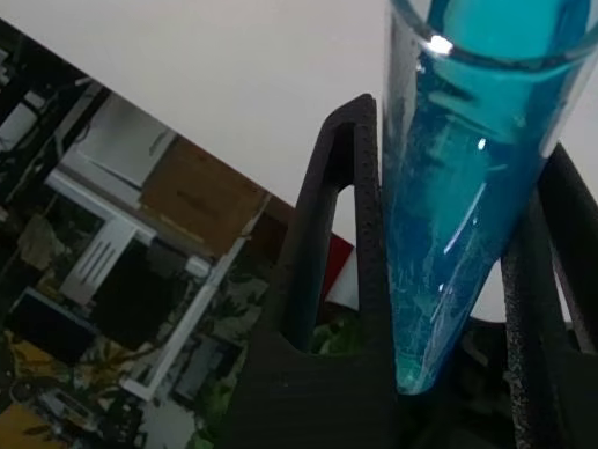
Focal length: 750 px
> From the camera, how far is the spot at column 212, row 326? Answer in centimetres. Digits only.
312
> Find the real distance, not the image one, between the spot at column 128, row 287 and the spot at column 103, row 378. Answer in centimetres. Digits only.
35
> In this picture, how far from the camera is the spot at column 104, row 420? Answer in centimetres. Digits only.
293
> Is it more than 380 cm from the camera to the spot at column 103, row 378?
No.
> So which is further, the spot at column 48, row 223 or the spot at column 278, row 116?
spot at column 48, row 223
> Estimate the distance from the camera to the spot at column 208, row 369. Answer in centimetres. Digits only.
310
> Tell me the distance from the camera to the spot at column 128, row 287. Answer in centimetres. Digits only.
292
